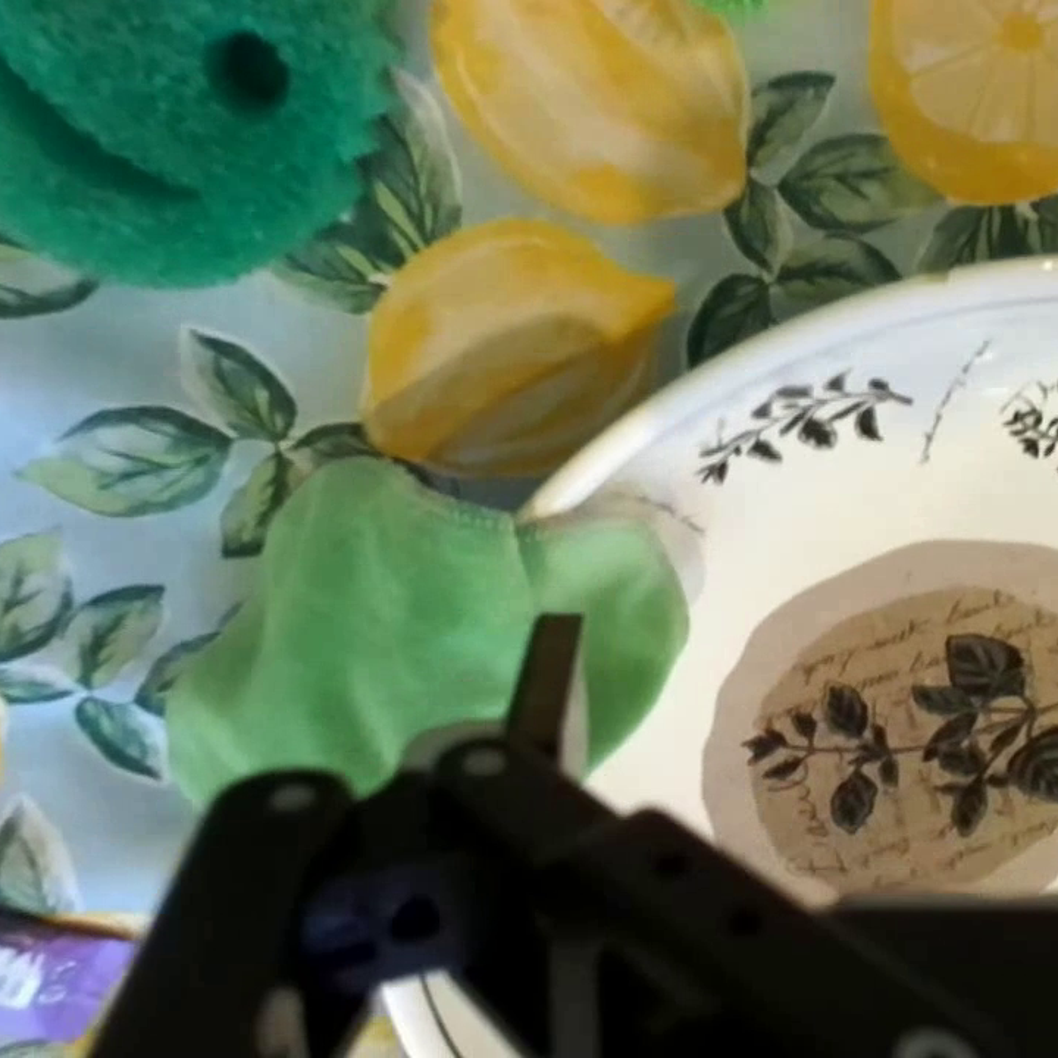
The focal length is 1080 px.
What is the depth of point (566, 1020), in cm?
9.9
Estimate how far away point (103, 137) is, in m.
0.221
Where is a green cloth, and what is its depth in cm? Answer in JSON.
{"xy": [363, 656], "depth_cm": 22.7}
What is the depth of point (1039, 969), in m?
0.088
